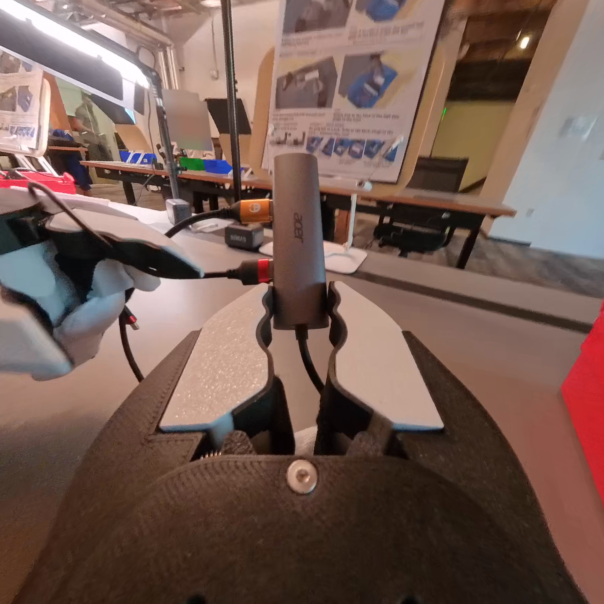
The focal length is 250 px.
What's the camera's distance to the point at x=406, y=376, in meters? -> 0.076 meters
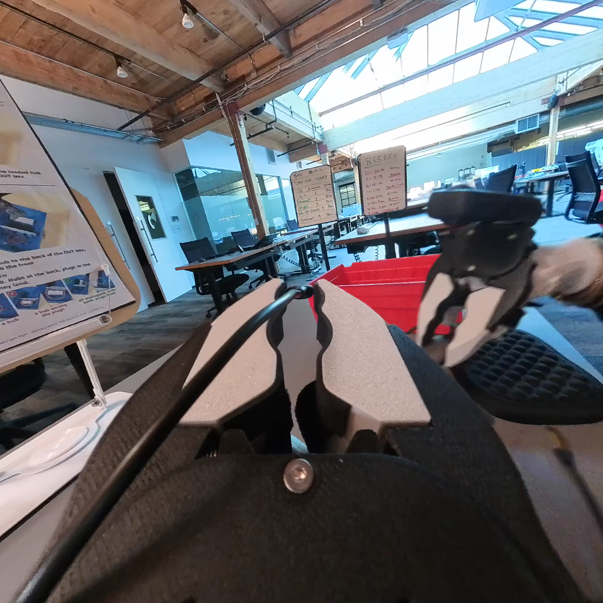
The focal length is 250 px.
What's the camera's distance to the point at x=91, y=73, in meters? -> 3.526 meters
